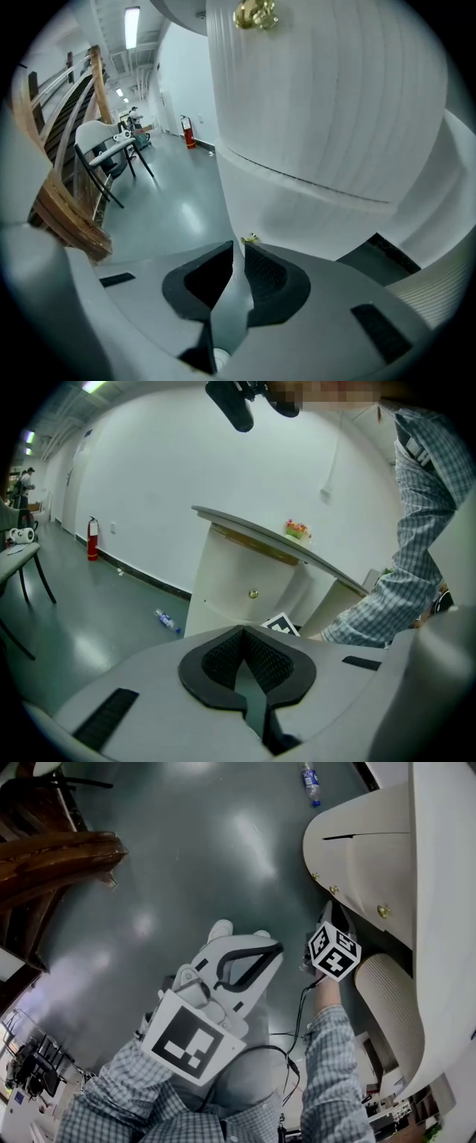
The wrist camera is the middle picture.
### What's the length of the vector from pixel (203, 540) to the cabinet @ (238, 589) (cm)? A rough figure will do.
About 59 cm, straight-line.

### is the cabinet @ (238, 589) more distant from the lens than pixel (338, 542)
no

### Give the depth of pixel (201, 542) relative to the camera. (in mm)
It's about 769 mm away.

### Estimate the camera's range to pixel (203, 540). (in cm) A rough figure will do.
Close to 77 cm.

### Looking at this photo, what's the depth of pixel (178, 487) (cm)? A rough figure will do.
62 cm, roughly.

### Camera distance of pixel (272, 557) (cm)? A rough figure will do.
It's about 28 cm away.

